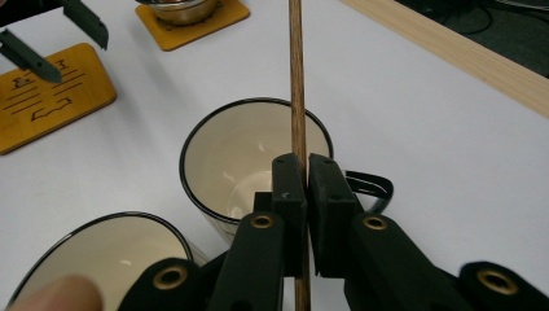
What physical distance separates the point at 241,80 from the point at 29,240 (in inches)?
10.19

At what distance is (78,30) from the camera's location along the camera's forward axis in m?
0.425

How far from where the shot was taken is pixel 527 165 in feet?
0.825

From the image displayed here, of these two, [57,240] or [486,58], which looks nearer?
[57,240]

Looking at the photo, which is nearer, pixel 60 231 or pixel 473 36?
pixel 60 231

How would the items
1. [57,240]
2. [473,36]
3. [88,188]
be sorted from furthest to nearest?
[473,36] → [88,188] → [57,240]

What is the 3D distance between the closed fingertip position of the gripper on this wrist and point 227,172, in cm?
12.1

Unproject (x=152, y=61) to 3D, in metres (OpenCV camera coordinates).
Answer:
(-0.162, -0.124, 0.371)

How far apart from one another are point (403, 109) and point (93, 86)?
362 mm

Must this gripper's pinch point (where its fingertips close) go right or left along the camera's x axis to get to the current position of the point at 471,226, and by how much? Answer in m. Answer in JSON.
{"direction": "right", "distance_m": 0.151}

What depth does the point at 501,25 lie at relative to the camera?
1450 mm

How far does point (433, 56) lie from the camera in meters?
0.337

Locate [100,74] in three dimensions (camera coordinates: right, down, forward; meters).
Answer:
(-0.220, -0.102, 0.354)

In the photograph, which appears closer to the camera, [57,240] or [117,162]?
[57,240]

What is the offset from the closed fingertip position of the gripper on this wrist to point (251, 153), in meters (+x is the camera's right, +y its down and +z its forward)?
(-0.027, -0.008, 0.115)

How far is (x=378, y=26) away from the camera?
37.6 centimetres

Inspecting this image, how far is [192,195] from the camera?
0.150 m

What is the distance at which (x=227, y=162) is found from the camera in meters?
0.215

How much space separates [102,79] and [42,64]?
5.82 inches

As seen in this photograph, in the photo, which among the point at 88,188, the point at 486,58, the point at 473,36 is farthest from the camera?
the point at 473,36

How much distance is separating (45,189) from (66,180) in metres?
0.020

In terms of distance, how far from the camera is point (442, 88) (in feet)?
1.012

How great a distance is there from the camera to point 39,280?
0.138m

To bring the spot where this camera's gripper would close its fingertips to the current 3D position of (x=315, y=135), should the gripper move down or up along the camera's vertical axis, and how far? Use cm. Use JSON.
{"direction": "up", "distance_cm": 1.9}

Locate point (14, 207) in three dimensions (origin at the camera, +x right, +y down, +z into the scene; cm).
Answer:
(-24.8, 5.0, 26.7)

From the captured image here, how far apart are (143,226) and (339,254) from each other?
119 mm

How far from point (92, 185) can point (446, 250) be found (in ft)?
1.048
